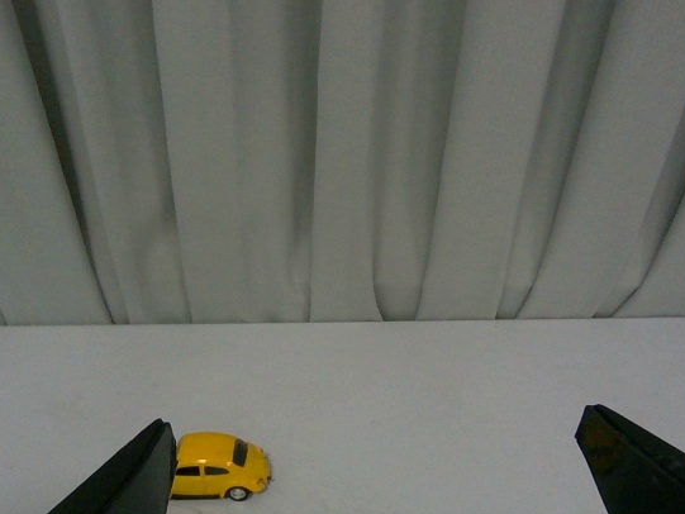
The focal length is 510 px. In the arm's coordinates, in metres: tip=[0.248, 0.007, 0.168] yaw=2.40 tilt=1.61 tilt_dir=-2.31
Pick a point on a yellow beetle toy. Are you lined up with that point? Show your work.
Yellow beetle toy: pixel (219, 467)
Where the gripper would land, going straight down: below the picture
Error right in the picture ≈ -0.085 m
Error up in the picture ≈ 0.203 m
Picture right, in the arm's axes = (cos(yaw), sin(yaw)) = (cos(2.40), sin(2.40)) = (-0.737, 0.675)
Picture up, in the arm's axes = (-sin(yaw), cos(yaw)) = (-0.675, -0.737)
Move = error right × picture right + error up × picture up = -0.085 × (-0.737, 0.675) + 0.203 × (-0.675, -0.737) = (-0.074, -0.207) m
Goal = tip + move = (0.248, 0.007) + (-0.074, -0.207) = (0.174, -0.200) m
Length of the move = √((-0.074)² + (-0.207)²) = 0.220 m
Lined up (within 0.02 m)? 0.220 ≥ 0.02, so no
